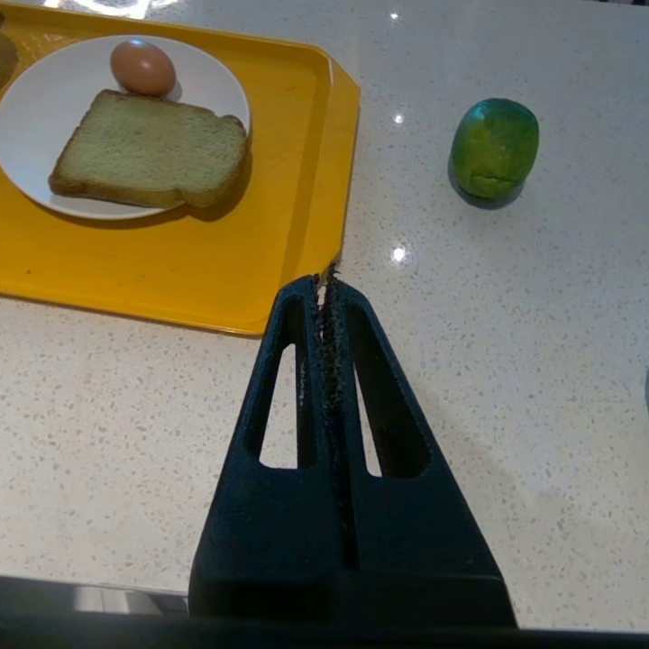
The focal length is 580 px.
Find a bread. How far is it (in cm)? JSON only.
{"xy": [154, 154], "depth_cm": 43.1}
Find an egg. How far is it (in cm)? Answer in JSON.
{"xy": [141, 64], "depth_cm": 46.3}
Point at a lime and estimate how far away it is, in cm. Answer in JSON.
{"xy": [498, 132], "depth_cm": 41.7}
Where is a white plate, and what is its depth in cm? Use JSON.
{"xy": [46, 102], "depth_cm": 47.6}
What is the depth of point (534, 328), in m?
0.41
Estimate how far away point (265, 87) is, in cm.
51.4
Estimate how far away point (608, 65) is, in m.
0.55
